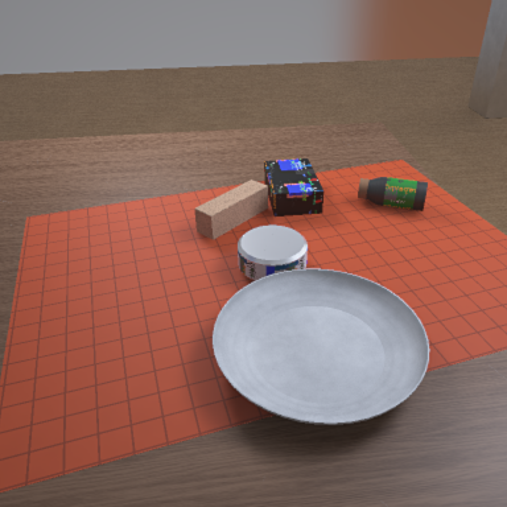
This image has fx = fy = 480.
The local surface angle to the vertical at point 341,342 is 90 degrees.
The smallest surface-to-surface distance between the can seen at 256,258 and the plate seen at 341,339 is 0.008 metres.
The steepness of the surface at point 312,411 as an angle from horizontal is 23 degrees.
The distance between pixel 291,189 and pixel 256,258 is 0.171 metres.
